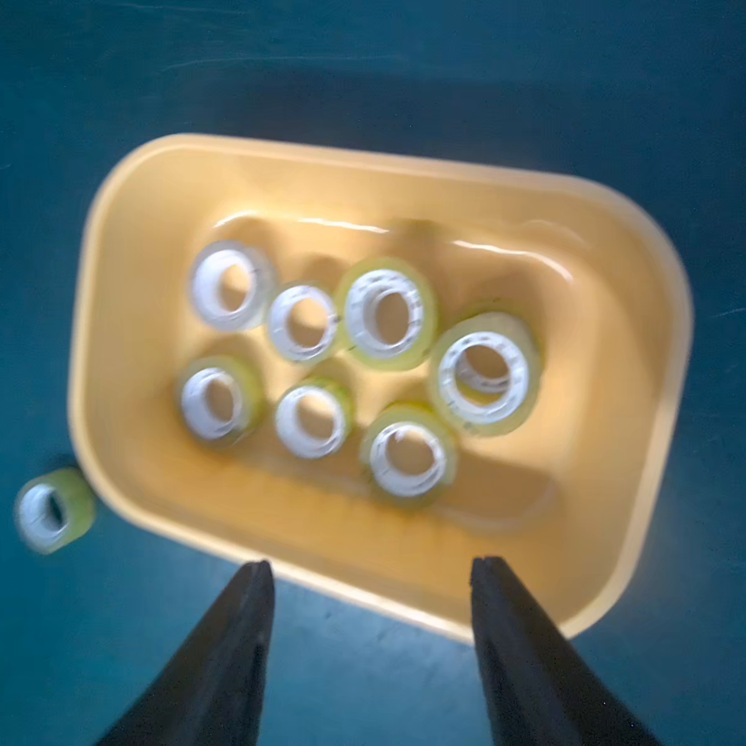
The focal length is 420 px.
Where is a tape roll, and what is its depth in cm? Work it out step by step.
Position in the image: (53, 503)
Endpoints: (36, 478), (72, 541)
Apparent span = √((72 − 36)² + (541 − 478)²) = 73 px
Real span ≈ 4.4 cm
Depth = focal length × real span ÷ apparent span = 420 × 4.4 ÷ 73 = 25.3 cm
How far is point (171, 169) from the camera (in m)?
0.19
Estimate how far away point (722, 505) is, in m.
0.19
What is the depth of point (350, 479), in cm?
23.0
